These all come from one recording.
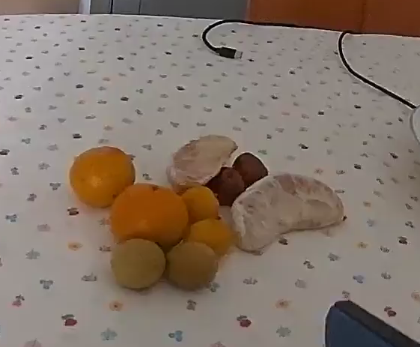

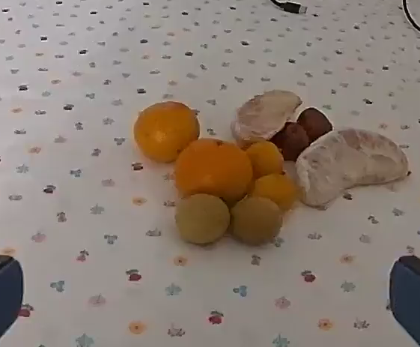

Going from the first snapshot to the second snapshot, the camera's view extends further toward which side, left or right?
left
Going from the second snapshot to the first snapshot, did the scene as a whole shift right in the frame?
no
